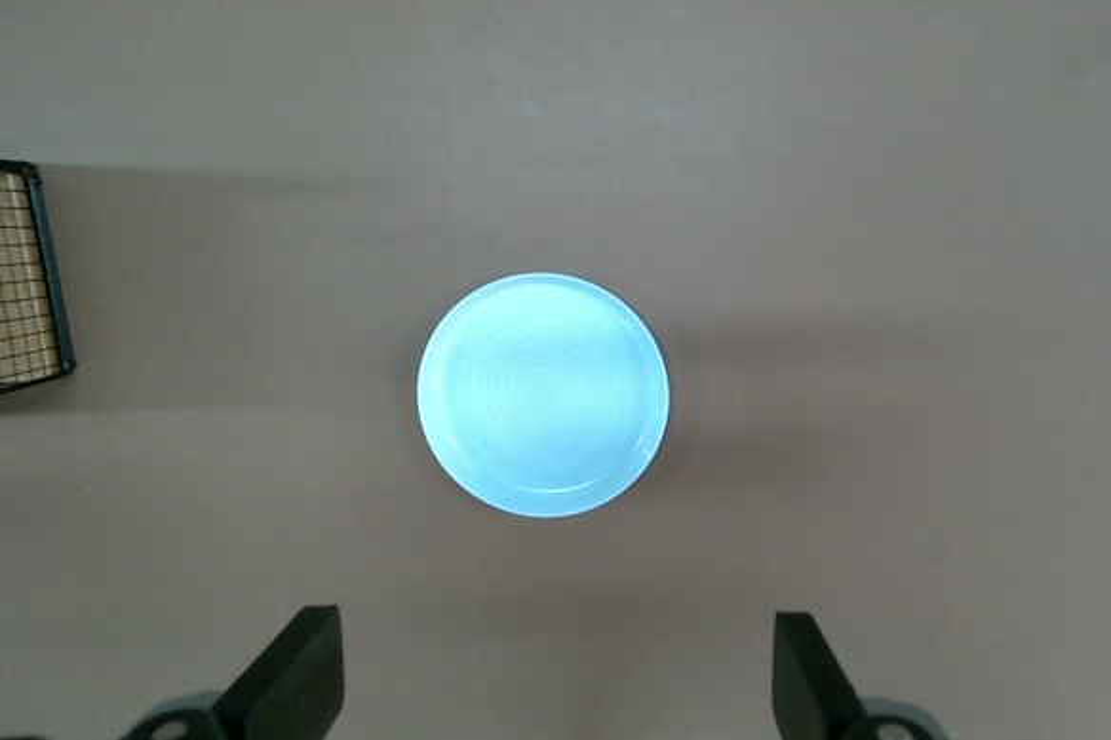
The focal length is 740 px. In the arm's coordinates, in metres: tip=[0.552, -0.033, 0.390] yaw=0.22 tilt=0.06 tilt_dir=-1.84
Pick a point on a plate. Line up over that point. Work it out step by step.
Plate: pixel (543, 377)
Spot straight below the gripper: (608, 355)
Offset right in the picture ≈ -0.049 m
Offset up in the picture ≈ -0.017 m
Picture right, in the arm's axes = (cos(yaw), sin(yaw)) = (cos(0.22), sin(0.22)) = (0.976, 0.218)
Picture up, in the arm's axes = (-sin(yaw), cos(yaw)) = (-0.218, 0.976)
Move = offset right · picture right + offset up · picture up = -0.049 · (0.976, 0.218) + (-0.017) · (-0.218, 0.976) = (-0.044, -0.027) m
Target = tip + move = (0.552, -0.033) + (-0.044, -0.027) = (0.508, -0.060) m
Length of the move = √((-0.044)² + (-0.027)²) = 0.052 m
Lined up already (within 0.02 m)? 0.052 ≥ 0.02, so no
